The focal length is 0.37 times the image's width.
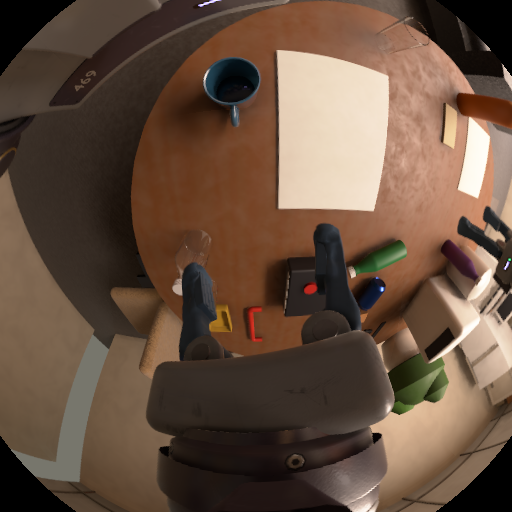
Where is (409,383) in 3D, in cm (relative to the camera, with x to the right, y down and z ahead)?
(81.1, 67.4, 59.2)

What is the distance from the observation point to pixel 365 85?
9.14 inches

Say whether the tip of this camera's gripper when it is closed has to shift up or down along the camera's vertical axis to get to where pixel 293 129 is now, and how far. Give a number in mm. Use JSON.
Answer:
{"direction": "up", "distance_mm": 250}

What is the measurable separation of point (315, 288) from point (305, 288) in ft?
0.095

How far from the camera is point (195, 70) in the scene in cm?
22.6

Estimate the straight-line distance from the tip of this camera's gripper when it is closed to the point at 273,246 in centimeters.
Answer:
36.4

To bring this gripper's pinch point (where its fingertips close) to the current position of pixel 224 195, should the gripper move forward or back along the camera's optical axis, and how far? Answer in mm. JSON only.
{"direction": "forward", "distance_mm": 275}

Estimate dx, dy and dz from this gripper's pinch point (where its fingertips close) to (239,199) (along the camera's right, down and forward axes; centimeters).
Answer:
(-3.8, -12.6, 28.2)

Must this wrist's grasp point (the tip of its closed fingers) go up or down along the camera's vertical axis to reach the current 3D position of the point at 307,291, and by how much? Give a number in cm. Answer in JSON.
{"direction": "down", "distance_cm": 9.6}

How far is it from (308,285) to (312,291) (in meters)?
0.029

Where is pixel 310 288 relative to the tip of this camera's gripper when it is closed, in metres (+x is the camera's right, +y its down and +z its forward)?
(0.143, 0.086, 0.359)

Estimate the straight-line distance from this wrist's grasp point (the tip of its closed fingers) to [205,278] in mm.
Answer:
38

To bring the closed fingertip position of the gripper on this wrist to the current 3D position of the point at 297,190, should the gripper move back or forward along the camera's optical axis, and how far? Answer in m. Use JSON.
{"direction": "forward", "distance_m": 0.266}

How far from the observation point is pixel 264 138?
326 millimetres

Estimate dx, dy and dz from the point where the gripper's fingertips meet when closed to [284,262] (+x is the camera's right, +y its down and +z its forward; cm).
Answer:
(7.7, 1.8, 39.3)

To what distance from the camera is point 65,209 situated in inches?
42.11

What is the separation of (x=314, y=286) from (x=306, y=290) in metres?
0.024

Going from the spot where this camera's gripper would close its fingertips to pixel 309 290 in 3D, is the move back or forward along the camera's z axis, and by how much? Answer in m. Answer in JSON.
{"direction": "forward", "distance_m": 0.364}

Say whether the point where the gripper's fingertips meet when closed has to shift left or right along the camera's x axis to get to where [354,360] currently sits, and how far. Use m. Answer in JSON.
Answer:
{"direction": "right", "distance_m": 0.022}

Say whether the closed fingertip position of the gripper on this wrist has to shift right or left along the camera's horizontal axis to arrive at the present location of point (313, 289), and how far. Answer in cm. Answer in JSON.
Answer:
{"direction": "right", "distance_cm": 15.3}
